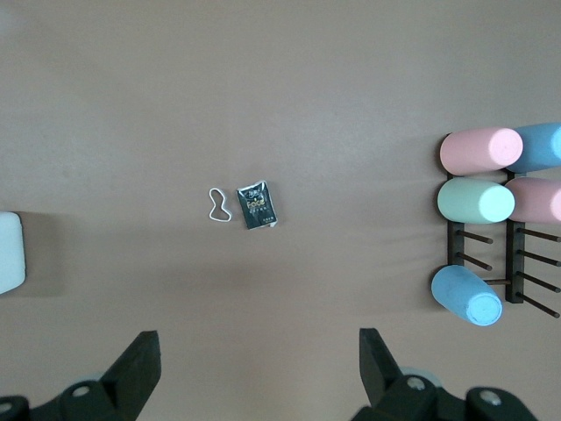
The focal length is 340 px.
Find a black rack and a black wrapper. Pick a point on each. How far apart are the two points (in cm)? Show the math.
Black rack: at (514, 263), depth ≈ 60.0 cm
Black wrapper: at (256, 204), depth ≈ 58.1 cm
Difference across the image ≈ 47.1 cm
Depth difference = 60.0 - 58.1 = 1.9 cm
Straight-line distance = √(difference across the image² + depth difference²) = √(47.1² + 1.9²) = 47.1 cm
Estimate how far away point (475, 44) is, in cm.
57.4
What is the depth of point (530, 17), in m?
0.567
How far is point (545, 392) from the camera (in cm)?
63.1
